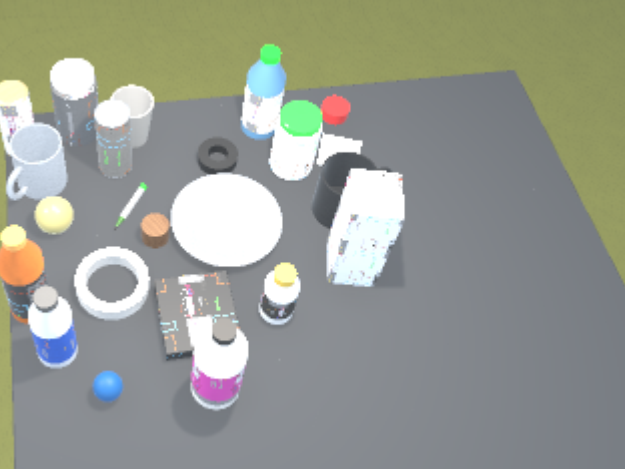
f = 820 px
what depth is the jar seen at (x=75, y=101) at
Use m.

1.18 m

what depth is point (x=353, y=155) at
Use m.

1.25 m

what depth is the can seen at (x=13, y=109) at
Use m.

1.15 m

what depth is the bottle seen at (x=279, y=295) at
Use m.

1.11 m

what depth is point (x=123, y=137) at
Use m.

1.18 m

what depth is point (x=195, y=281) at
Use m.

1.16 m

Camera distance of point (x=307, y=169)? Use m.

1.29 m

